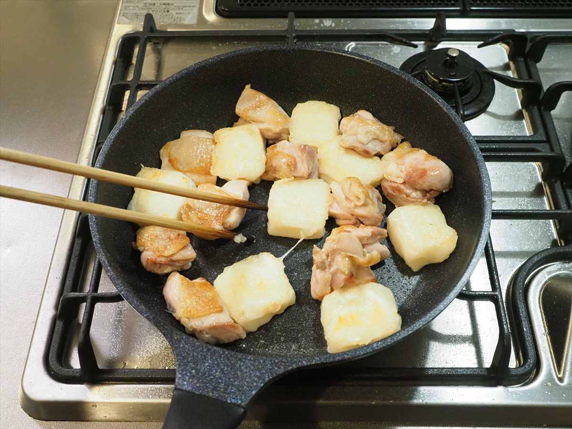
distance from the spot at pixel (181, 313) to the burner cap near (453, 76)?
1) 28 centimeters
2) 10 centimeters
3) 17 centimeters
4) 6 centimeters
1) 28 centimeters
For this image, determine the depth of the burner cap near (453, 76).
1) 60 centimeters
2) 89 centimeters
1) 60 centimeters
If I'm looking through this camera, how far away is the stove trivet arm near (520, 84)?
1) 233 centimeters
2) 59 centimeters
3) 118 centimeters
2) 59 centimeters
